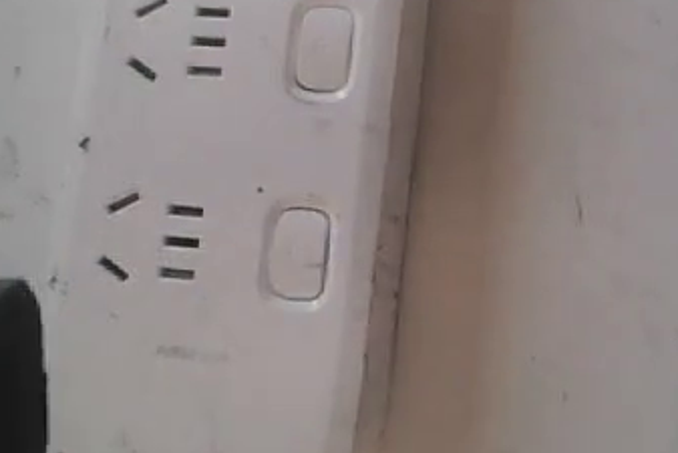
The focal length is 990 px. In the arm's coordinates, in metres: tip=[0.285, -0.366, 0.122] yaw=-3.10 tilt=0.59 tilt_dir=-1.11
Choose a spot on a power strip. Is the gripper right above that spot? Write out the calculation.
Power strip: at (222, 317)
Spot straight below the gripper: (534, 310)
Gap right in the image ≈ -0.057 m
Gap up in the image ≈ -0.001 m
Image right, in the arm's axes = (cos(yaw), sin(yaw)) = (cos(-3.10), sin(-3.10)) = (-0.999, -0.042)
Image up, in the arm's axes = (-sin(yaw), cos(yaw)) = (0.042, -0.999)
Move = gap right × image right + gap up × image up = -0.057 × (-0.999, -0.042) + (-0.001) × (0.042, -0.999) = (0.057, 0.003) m
Goal = tip + move = (0.285, -0.366) + (0.057, 0.003) = (0.342, -0.363) m
Distance to move = √(0.057² + 0.003²) = 0.057 m
Lined up (within 0.02 m)? 0.057 ≥ 0.02, so no
